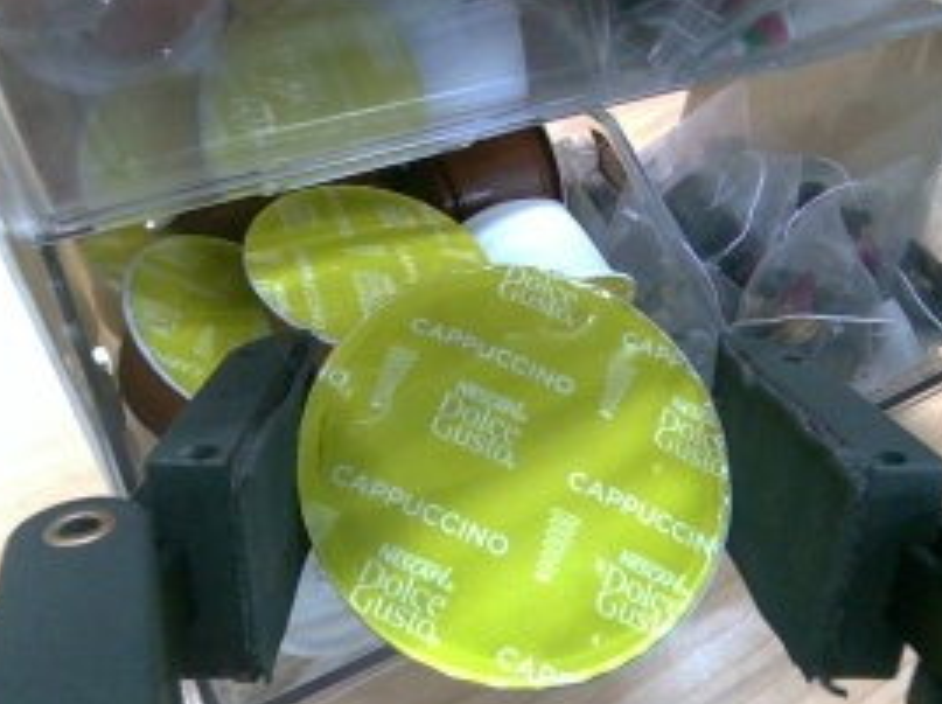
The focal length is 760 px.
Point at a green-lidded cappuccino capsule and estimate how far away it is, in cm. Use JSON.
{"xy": [513, 464], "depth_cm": 8.3}
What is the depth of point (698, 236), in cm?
23.4
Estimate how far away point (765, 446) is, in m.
0.09
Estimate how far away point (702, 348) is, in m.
0.21
